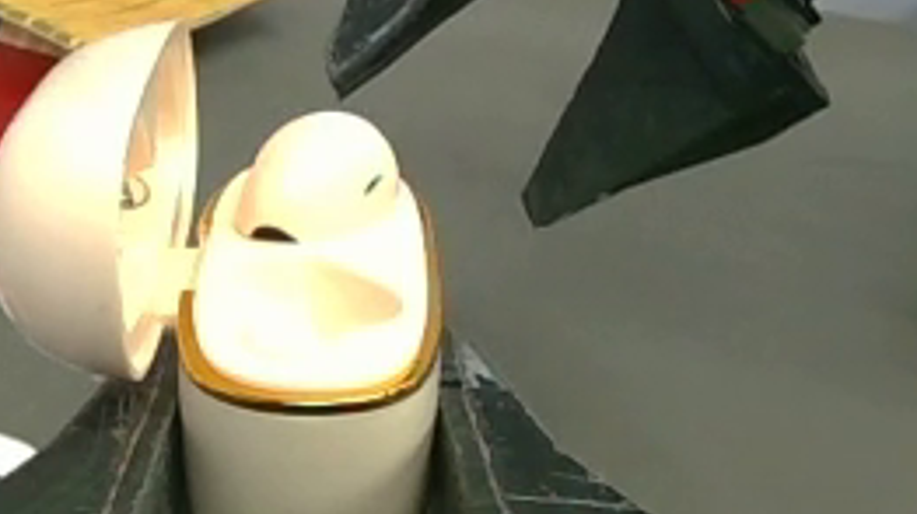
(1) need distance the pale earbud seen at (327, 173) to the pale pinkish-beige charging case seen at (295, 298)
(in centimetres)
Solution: Approx. 2 centimetres
